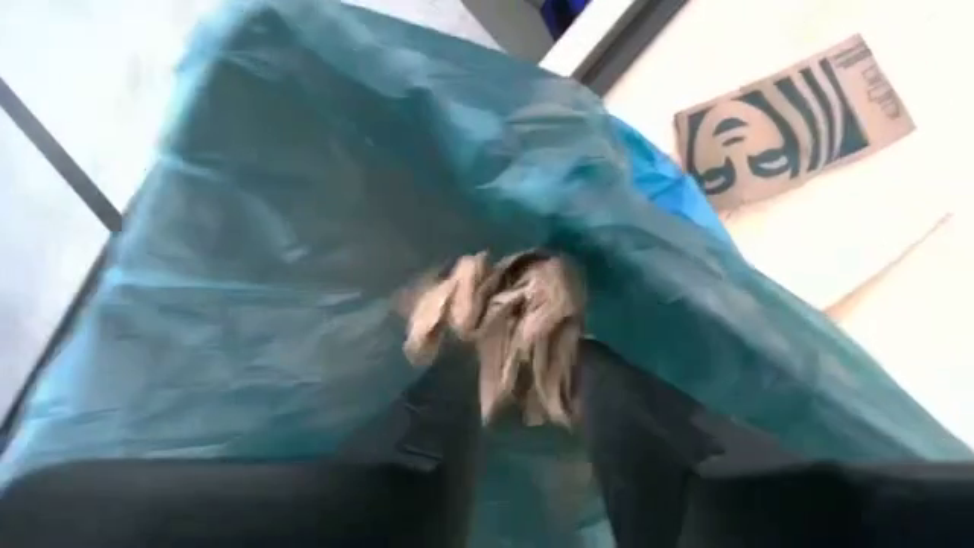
<question>Check whether the end effector's approach axis comes within 0.03 m of the blue bag liner seen at column 235, row 379.
A. No B. Yes</question>
<answer>A</answer>
<question>What's the approach-axis offset to the brown paper scrap seen at column 810, row 119 from the fingertips?
A. 0.19 m B. 0.09 m C. 0.02 m D. 0.04 m</question>
<answer>A</answer>
<question>Is the gripper more to the left than the brown paper scrap seen at column 810, row 119 is?
A. Yes B. No</question>
<answer>A</answer>
<question>In the wrist camera's image, what's the vertical gap between the brown paper scrap seen at column 810, row 119 and the gripper's pointing direction?
A. 0.05 m up B. 0.05 m down</question>
<answer>A</answer>
